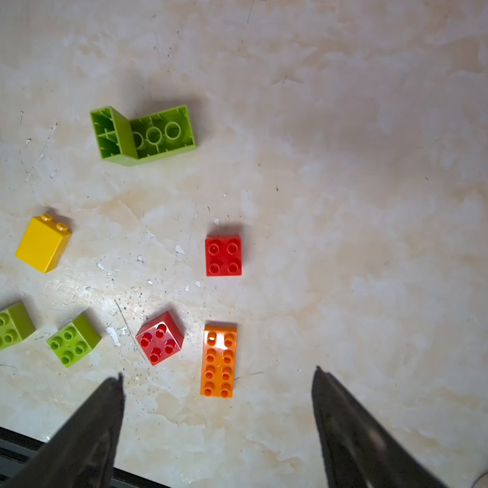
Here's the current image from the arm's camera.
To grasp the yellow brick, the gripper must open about 0.035 m.
